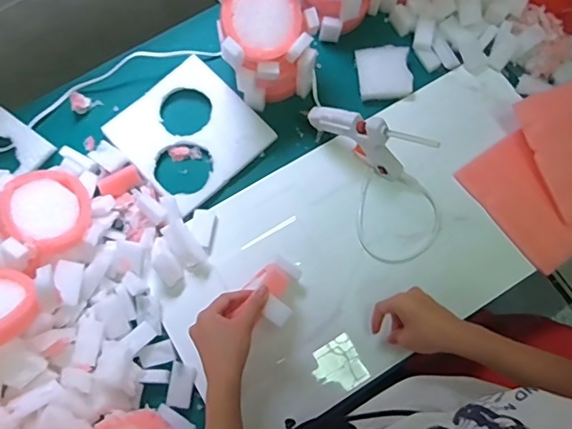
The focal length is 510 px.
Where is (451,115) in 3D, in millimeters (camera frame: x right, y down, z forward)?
(238, -142, 734)

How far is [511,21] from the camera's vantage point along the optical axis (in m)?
0.74

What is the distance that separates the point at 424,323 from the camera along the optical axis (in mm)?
546

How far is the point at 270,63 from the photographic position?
64.3 centimetres

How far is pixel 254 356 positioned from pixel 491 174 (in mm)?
397

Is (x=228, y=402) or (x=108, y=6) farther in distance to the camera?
(x=108, y=6)

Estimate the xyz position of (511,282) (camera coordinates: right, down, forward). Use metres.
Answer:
(0.295, 0.089, 0.669)

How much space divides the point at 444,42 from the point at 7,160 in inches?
25.55

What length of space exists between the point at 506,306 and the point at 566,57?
34.49 inches

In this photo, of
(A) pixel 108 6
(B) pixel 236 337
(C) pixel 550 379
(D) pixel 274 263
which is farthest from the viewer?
(A) pixel 108 6

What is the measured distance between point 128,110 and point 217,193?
0.18m

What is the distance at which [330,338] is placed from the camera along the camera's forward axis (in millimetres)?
647

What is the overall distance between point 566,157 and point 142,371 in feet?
2.02

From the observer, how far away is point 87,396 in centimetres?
56.5

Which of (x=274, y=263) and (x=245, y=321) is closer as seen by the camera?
(x=245, y=321)

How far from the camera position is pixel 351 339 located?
2.116ft

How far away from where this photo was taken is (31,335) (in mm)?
579

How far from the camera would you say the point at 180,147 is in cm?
72.4

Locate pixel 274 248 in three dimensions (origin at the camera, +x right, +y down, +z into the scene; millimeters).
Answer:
(-16, 46, 687)

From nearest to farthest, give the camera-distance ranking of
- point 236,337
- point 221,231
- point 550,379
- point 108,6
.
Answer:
point 550,379, point 236,337, point 221,231, point 108,6

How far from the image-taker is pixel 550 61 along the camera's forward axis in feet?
2.42

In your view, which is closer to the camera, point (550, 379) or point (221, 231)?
point (550, 379)

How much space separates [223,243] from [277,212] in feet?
0.28
